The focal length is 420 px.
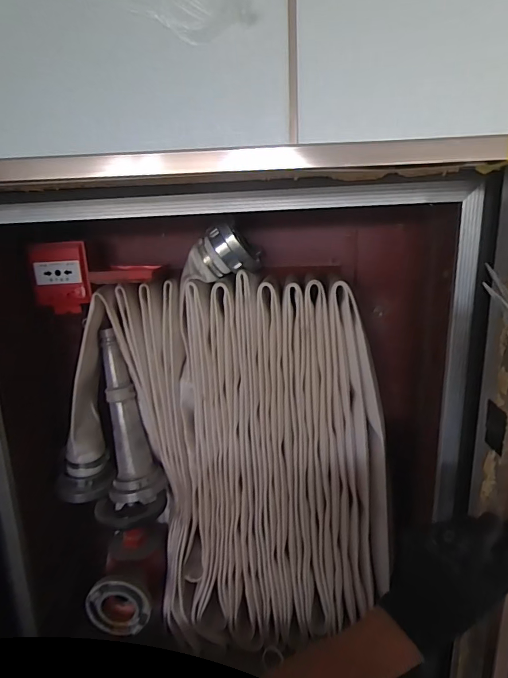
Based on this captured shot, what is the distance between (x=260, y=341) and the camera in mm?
636

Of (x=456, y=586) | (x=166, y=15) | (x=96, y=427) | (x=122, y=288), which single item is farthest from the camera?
(x=96, y=427)

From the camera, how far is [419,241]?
667 mm

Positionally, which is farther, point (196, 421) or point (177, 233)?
point (177, 233)

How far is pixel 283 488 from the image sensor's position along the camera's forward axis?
691 millimetres

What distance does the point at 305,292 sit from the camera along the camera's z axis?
0.614 metres

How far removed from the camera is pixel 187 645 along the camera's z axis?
0.716m

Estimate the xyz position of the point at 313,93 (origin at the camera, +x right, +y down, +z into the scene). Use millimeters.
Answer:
(47, -194, 333)

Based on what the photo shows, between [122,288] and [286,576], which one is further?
[286,576]

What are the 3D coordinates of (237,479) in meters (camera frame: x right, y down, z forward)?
(-0.027, 0.226, 0.679)

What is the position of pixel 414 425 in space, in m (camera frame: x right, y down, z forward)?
(0.266, 0.144, 0.696)

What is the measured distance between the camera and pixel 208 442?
26.37 inches

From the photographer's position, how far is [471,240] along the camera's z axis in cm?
47.6

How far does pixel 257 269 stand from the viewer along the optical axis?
2.161 ft

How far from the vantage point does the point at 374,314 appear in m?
0.710

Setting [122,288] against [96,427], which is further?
[96,427]

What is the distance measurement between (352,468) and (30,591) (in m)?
0.528

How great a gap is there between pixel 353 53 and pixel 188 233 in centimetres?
44.8

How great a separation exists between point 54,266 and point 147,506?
1.379 feet

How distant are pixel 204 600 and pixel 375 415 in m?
0.431

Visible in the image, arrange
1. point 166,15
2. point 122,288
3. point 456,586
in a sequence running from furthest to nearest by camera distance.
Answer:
1. point 122,288
2. point 456,586
3. point 166,15

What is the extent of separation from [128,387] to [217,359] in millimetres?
178

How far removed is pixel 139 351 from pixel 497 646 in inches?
22.65
